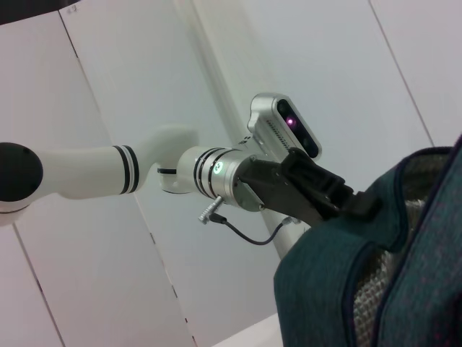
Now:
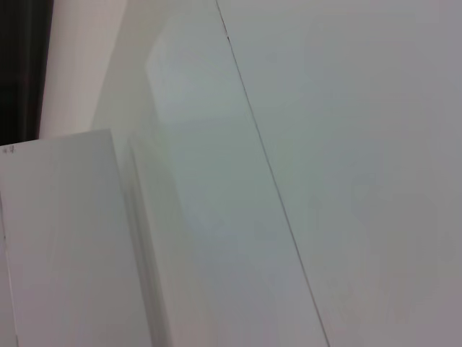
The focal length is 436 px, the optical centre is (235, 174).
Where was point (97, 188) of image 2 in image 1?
[162, 28]
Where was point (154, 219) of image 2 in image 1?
[224, 44]
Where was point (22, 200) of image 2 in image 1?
[98, 51]
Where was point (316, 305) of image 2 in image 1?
[401, 69]
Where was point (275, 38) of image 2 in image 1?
out of view
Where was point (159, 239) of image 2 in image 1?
[232, 63]
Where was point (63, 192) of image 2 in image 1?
[132, 38]
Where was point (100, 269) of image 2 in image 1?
[183, 103]
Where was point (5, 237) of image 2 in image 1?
[93, 88]
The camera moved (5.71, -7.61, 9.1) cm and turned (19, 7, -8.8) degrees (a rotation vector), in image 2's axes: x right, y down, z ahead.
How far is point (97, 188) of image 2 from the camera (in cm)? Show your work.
Same point in image 1: (162, 28)
Lens distortion: small
Corrected for the turn = (162, 28) rotated by (-19, -7, 8.8) degrees = (123, 163)
Disparity in x = 123 - 97 = 26 px
Pixels from centre = 123 - 235 = -112 px
Depth = (focal length × move right - pixels from centre × move ahead) / disparity = (436 × 5.71 - (-112) × 9.1) / 26 = (2489.56 - (-1019.2)) / 26 = 3508.76 / 26 = 135.0 cm
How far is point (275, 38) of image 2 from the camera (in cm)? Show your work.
Same point in image 1: out of view, so can't triangulate
Estimated depth ≈ 60.7 cm
